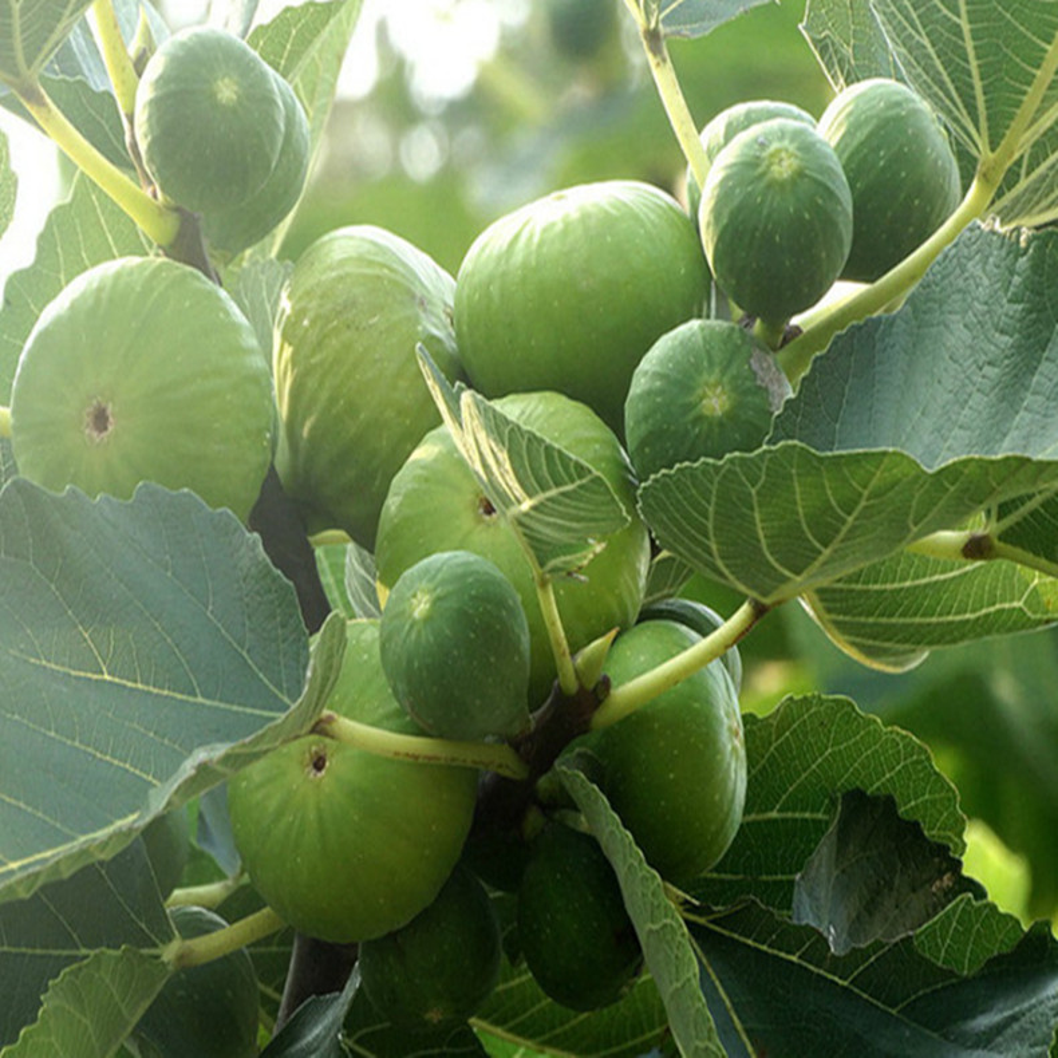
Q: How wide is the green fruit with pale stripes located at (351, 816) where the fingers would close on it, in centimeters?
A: 4.1 centimeters
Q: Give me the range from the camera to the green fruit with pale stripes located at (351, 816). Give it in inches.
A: 17.5 inches
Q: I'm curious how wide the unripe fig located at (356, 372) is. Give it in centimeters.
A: 3.5 centimeters
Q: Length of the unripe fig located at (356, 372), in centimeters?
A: 5.8 centimeters
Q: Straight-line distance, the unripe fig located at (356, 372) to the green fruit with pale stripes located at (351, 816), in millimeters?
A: 89 millimeters
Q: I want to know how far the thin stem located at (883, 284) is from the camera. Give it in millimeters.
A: 470 millimeters
